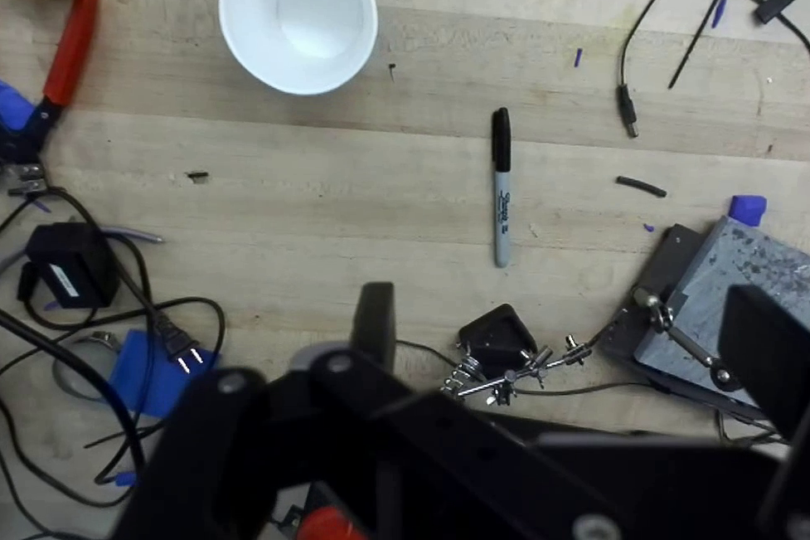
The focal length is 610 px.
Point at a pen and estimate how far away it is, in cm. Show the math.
Pixel: (499, 119)
Endpoints: (501, 108), (501, 267)
Size in the image = 267 - 108 = 159 px
Actual size ≈ 13.5 cm
Distance from the camera = focal length × actual size / size in the image = 610 × 13.5 / 159 = 51.8 cm
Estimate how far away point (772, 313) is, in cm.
13.9
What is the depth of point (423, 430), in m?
0.089
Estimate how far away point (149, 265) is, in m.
0.509
